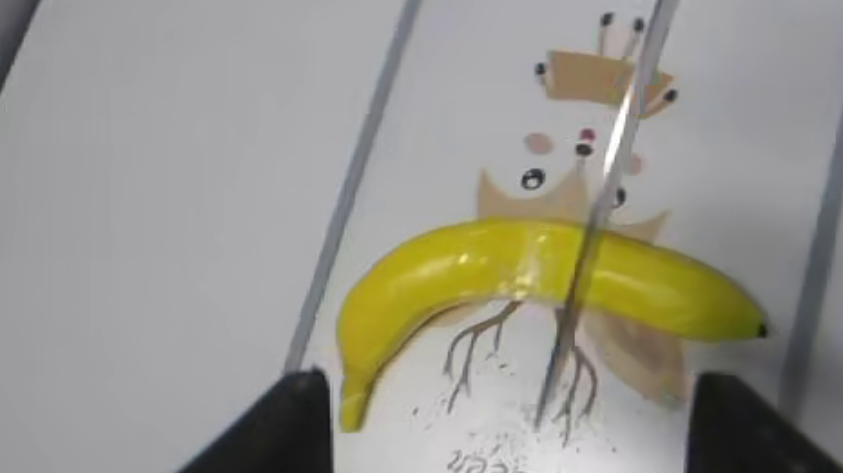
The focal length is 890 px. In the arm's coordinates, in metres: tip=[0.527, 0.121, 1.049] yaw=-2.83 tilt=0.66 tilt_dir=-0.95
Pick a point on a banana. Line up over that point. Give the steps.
Banana: at (490, 258)
Where the gripper would land: (648, 448)
Error right in the image: about -0.061 m
Error up in the image: about 0.076 m
Image right, in the arm's axes = (cos(yaw), sin(yaw)) = (cos(-2.83), sin(-2.83)) = (-0.952, -0.307)
Image up, in the arm's axes = (-sin(yaw), cos(yaw)) = (0.307, -0.952)
Move = error right * image right + error up * image up = -0.061 * (-0.952, -0.307) + 0.076 * (0.307, -0.952) = (0.081, -0.054) m
New position = tip + move = (0.527, 0.121) + (0.081, -0.054) = (0.608, 0.067) m
Length of the move = sqrt(0.081^2 + (-0.054)^2) = 0.097 m
Lined up already (within 0.02 m)? 0.097 >= 0.02, so no
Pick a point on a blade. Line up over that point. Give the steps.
Blade: at (615, 158)
Where the gripper would land: (648, 448)
Error right in the image: about -0.011 m
Error up in the image: about 0.126 m
Image right, in the arm's axes = (cos(yaw), sin(yaw)) = (cos(-2.83), sin(-2.83)) = (-0.952, -0.307)
Image up, in the arm's axes = (-sin(yaw), cos(yaw)) = (0.307, -0.952)
Move = error right * image right + error up * image up = -0.011 * (-0.952, -0.307) + 0.126 * (0.307, -0.952) = (0.049, -0.117) m
New position = tip + move = (0.527, 0.121) + (0.049, -0.117) = (0.576, 0.004) m
Length of the move = sqrt(0.049^2 + (-0.117)^2) = 0.127 m
Lined up already (within 0.02 m)? 0.127 >= 0.02, so no
